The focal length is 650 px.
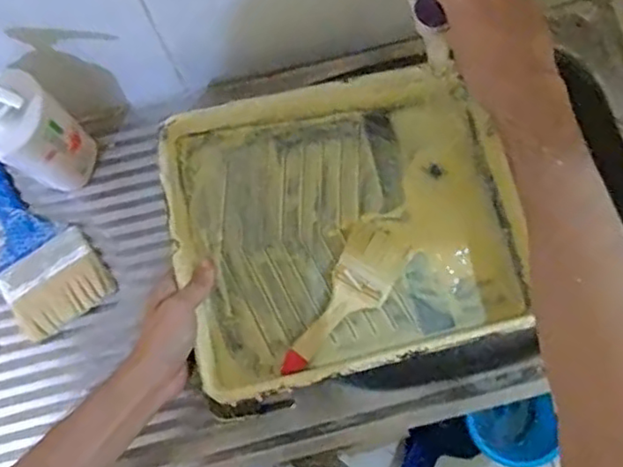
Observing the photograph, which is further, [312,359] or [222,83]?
[222,83]

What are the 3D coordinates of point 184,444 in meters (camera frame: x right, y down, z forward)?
(-0.127, 0.212, 0.656)

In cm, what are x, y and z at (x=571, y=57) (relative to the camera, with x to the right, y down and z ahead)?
(29.4, -19.9, 72.7)

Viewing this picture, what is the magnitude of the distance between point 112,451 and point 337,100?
15.32 inches

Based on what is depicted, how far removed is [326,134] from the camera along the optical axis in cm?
68.2

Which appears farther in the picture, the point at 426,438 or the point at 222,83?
the point at 426,438

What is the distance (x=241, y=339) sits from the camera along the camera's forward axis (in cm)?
61.4

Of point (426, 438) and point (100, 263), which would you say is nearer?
point (100, 263)

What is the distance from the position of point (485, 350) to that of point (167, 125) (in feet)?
1.26

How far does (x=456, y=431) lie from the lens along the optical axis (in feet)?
4.64

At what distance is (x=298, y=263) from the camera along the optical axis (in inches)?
25.05

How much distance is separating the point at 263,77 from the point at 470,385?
0.40 meters

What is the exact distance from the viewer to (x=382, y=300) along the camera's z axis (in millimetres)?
623

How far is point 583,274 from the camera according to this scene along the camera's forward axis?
0.38 metres

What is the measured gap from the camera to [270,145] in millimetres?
671

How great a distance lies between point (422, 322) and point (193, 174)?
0.891 ft

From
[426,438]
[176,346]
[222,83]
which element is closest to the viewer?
[176,346]

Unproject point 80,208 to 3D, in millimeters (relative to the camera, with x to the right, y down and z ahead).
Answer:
(-250, -27, 713)

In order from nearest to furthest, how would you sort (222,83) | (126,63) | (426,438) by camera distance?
(126,63), (222,83), (426,438)

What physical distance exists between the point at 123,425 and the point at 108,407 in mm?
19

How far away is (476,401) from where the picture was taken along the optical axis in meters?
0.64

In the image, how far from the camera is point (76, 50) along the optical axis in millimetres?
590

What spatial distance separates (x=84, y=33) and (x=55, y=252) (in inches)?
9.03
